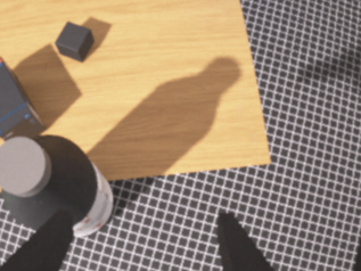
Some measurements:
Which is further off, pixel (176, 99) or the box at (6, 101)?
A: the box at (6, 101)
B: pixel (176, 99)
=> B
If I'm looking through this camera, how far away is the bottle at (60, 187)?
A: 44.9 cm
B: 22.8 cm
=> B
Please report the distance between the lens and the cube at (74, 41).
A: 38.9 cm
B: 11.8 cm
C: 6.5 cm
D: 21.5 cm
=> A
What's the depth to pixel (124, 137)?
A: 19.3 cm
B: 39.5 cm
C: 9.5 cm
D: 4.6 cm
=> B
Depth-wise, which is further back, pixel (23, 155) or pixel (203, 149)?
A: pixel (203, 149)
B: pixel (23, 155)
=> A
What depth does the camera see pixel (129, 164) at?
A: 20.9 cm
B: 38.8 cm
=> B
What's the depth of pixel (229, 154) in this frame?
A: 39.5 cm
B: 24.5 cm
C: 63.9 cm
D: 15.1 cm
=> A
